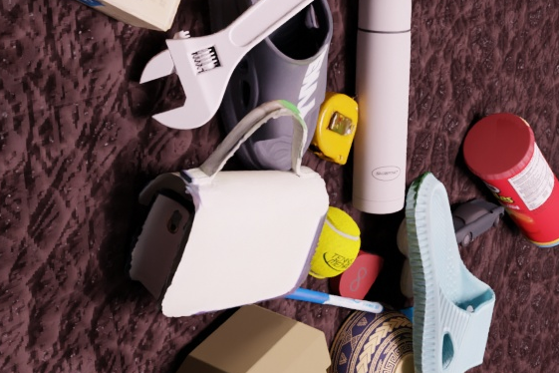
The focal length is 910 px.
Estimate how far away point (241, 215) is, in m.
0.688
